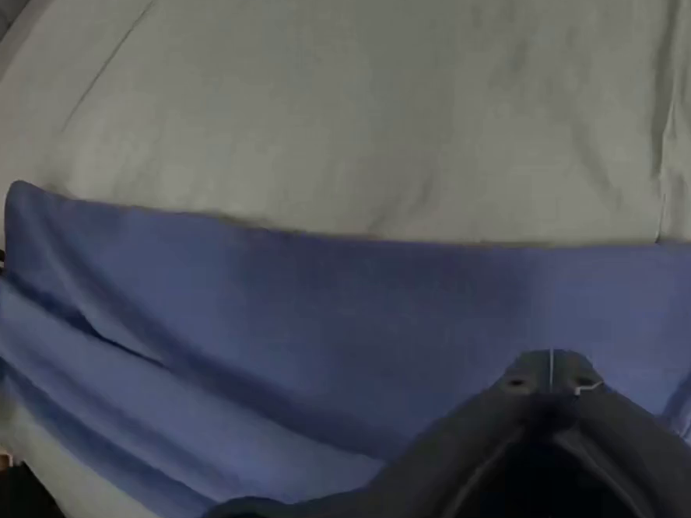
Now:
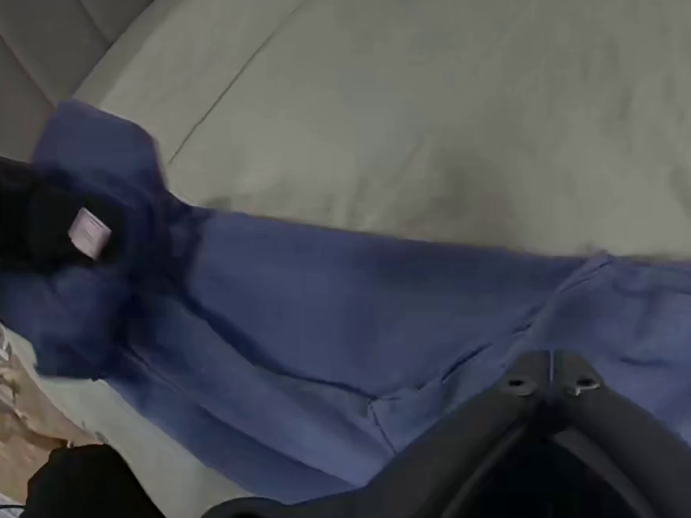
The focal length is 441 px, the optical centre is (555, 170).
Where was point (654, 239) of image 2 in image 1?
[553, 209]
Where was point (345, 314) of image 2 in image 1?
[212, 308]
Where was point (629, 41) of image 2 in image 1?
out of view
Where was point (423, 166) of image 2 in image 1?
[296, 134]
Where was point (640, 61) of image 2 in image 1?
[543, 9]
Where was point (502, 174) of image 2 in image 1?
[380, 139]
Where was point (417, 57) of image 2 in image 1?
[299, 12]
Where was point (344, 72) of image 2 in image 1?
[222, 33]
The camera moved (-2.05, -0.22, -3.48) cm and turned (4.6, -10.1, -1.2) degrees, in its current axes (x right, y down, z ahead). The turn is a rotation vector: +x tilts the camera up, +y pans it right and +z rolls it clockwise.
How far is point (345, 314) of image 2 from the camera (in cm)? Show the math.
Match in image 1: (212, 308)
Lens distortion: too large to triangulate
Estimated depth ≈ 22.9 cm
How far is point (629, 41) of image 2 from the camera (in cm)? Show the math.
Match in image 1: out of view, so can't triangulate
Estimated depth ≈ 35.0 cm
